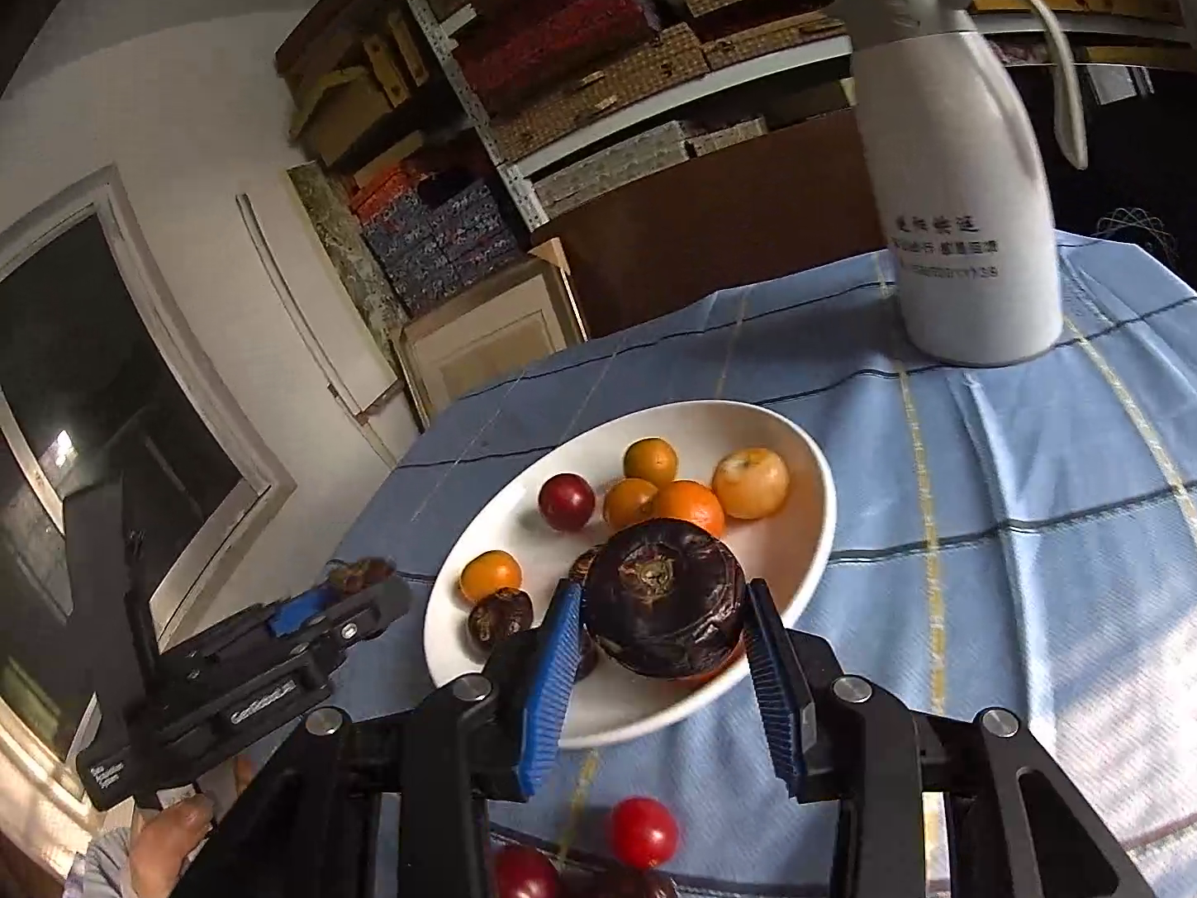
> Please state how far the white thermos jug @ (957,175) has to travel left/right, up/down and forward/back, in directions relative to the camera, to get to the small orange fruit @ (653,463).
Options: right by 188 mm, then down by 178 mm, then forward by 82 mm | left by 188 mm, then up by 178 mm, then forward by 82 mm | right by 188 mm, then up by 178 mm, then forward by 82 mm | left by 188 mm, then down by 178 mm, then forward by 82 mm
left by 188 mm, then down by 178 mm, then forward by 82 mm
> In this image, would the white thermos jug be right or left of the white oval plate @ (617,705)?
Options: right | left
right
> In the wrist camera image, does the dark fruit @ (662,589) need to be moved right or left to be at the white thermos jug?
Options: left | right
right
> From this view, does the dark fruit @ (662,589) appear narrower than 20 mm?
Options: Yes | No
No
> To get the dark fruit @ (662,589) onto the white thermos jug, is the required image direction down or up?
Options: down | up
up
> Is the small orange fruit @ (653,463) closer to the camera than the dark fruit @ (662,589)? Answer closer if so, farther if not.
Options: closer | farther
farther
